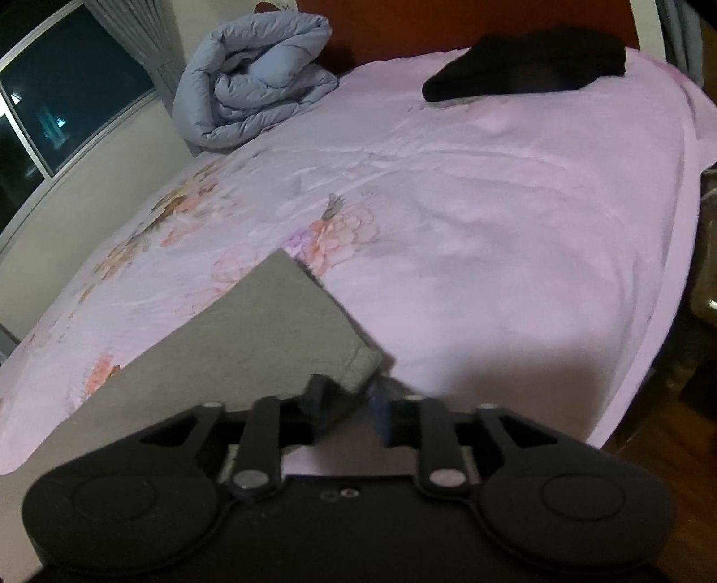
The depth of the black garment @ [524, 63] is 30 cm.
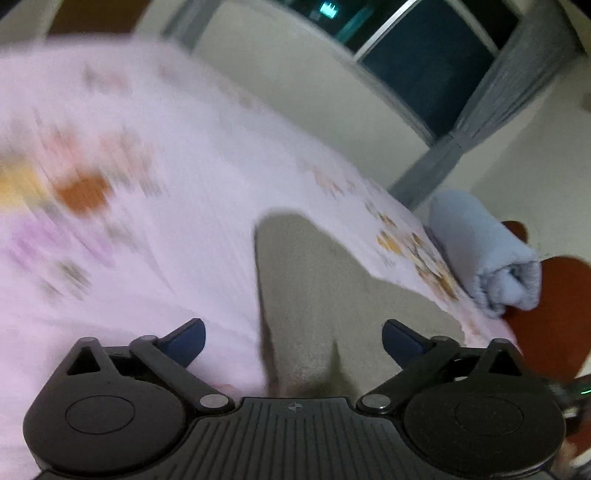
The depth of the bed @ [155, 229] is 24 cm.
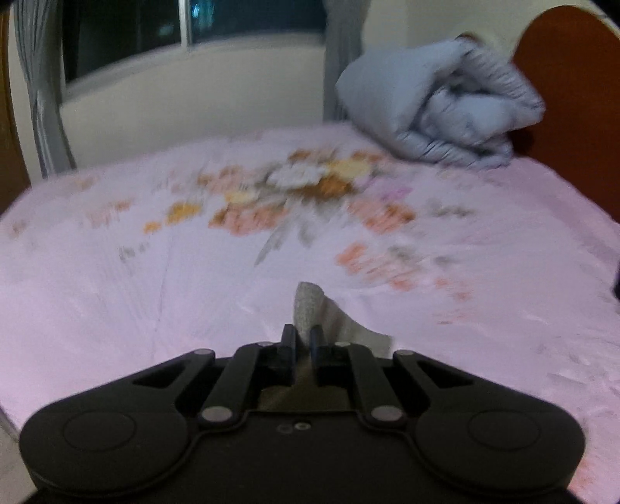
The depth of the spot at pixel [330, 64] is 123 cm.
